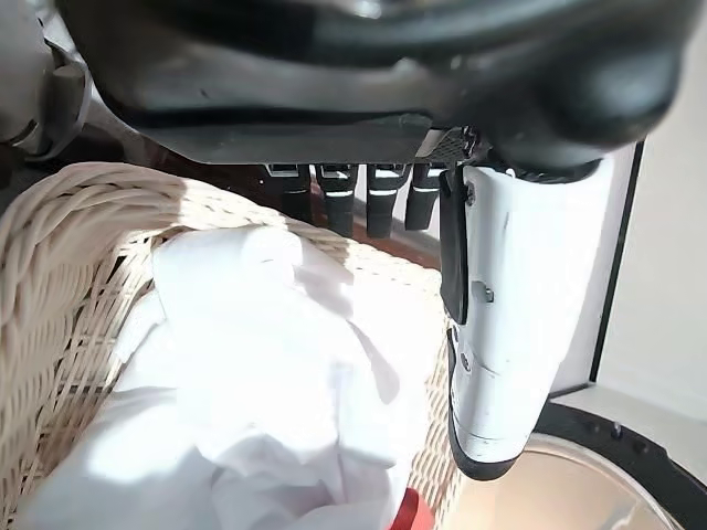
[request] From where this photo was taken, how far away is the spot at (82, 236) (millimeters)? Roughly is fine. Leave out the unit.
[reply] 121
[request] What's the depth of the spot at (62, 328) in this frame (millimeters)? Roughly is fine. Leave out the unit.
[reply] 145
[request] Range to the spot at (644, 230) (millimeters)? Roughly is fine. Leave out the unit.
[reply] 1276
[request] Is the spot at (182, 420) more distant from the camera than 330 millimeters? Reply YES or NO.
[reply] NO.
